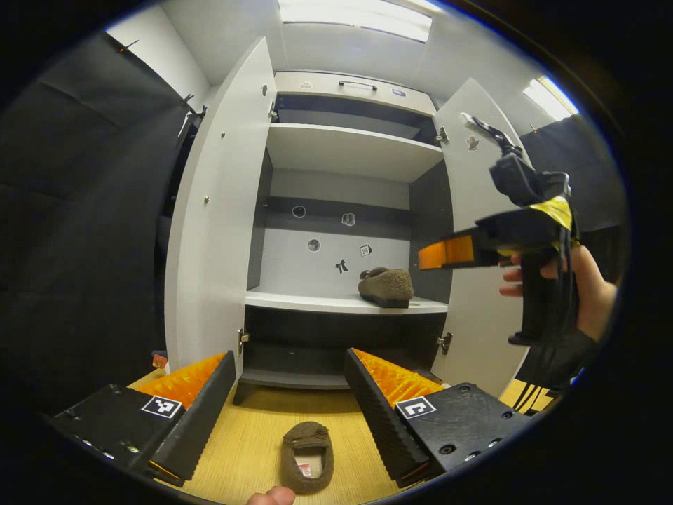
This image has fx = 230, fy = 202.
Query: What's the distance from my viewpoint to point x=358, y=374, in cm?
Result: Its depth is about 11.8 cm.
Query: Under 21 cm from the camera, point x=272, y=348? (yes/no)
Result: No.
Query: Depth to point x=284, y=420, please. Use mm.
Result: That's 319 mm.
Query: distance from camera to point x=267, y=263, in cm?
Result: It's about 65.8 cm away.
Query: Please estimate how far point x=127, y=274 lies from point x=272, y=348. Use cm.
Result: Somewhere around 60.9 cm.
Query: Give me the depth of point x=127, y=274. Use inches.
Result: About 20.9 in from the camera.
